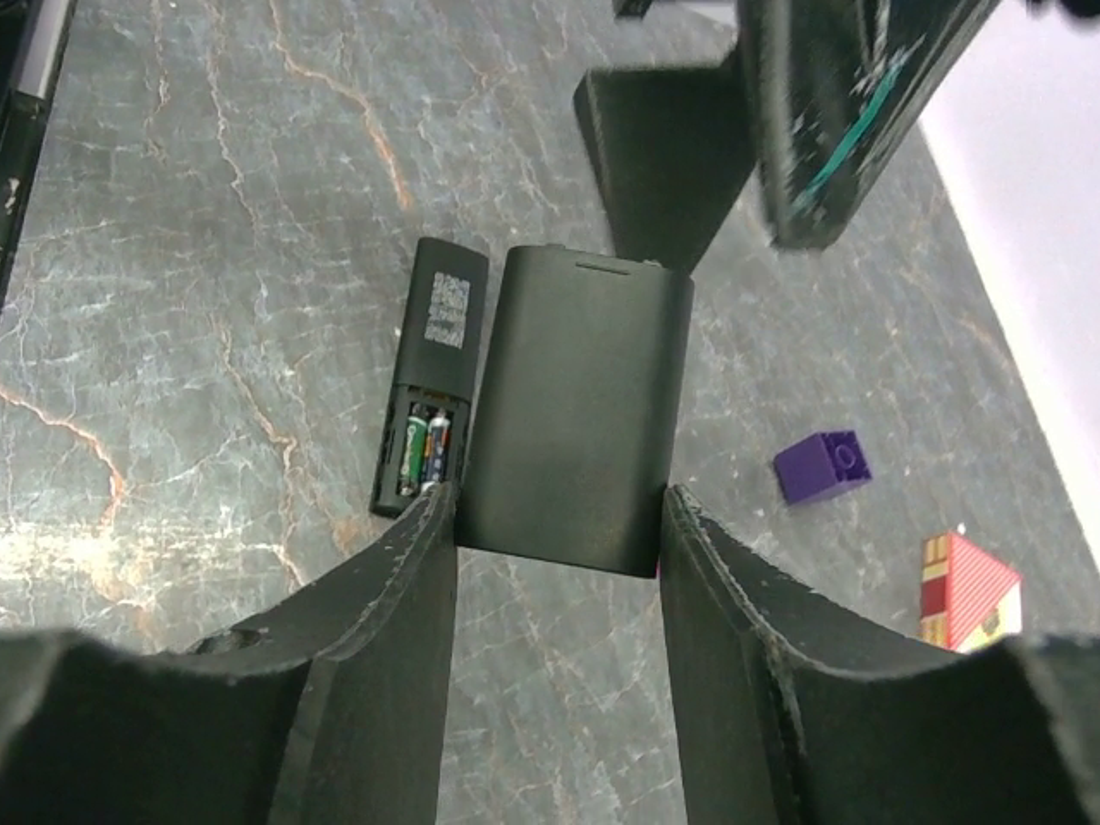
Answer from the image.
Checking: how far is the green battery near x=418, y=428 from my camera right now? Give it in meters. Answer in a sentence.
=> The green battery near x=418, y=428 lies at roughly 0.340 metres from the camera.
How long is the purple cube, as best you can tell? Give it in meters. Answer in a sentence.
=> The estimated length of the purple cube is 0.049 metres.
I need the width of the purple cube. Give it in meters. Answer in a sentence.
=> The real-world width of the purple cube is close to 0.035 metres.
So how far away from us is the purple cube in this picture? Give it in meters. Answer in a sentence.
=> The camera sees the purple cube at a depth of 0.415 metres.
